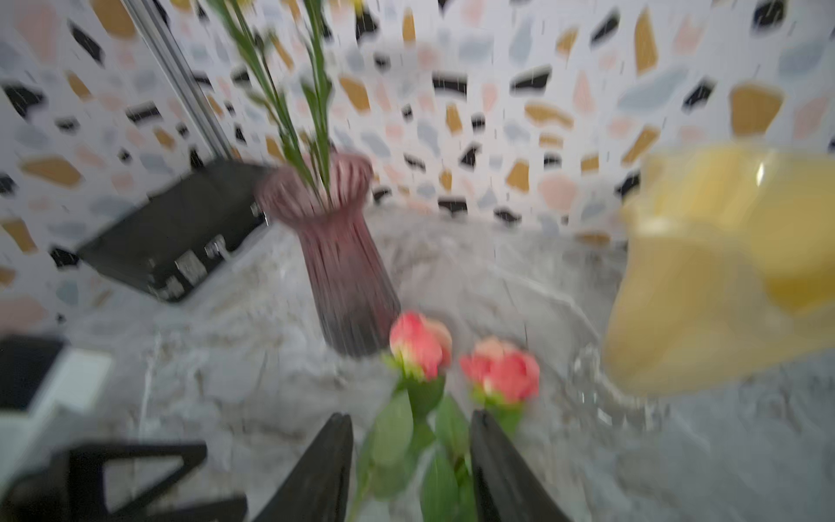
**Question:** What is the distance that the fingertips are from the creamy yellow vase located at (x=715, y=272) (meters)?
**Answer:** 0.165 m

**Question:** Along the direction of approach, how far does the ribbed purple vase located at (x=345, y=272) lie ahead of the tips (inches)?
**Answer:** 7.2 in

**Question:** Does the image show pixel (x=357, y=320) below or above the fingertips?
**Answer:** above

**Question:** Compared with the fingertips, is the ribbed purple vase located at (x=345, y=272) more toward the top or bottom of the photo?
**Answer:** top

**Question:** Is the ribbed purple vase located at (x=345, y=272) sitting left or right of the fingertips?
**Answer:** left

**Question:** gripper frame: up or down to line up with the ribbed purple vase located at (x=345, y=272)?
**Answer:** down

